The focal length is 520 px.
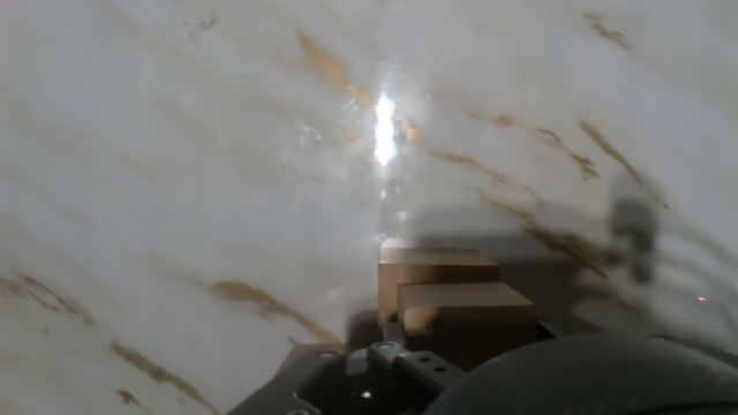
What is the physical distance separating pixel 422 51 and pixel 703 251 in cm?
20.1

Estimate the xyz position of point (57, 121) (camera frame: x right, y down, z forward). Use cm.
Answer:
(-19.2, -5.3, 31.6)

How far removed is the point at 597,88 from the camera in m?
0.302

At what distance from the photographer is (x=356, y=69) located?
307 mm

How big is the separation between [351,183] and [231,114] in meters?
0.083

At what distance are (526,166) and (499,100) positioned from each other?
0.136 ft

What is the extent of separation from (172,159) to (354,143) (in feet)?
0.361

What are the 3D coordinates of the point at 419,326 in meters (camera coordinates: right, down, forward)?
(0.015, 0.041, 0.182)

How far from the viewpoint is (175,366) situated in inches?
12.58

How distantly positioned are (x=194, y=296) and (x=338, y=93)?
0.493 ft

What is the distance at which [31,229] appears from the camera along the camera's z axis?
1.046 ft

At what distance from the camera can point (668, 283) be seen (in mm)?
306

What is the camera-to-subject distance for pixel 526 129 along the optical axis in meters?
0.305

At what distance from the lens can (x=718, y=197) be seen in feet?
0.994

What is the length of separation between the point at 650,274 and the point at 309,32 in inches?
9.66

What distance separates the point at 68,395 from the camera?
1.058 feet

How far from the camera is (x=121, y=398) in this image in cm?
32.1

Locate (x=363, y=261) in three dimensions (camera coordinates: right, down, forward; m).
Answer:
(-0.008, 0.031, 0.312)
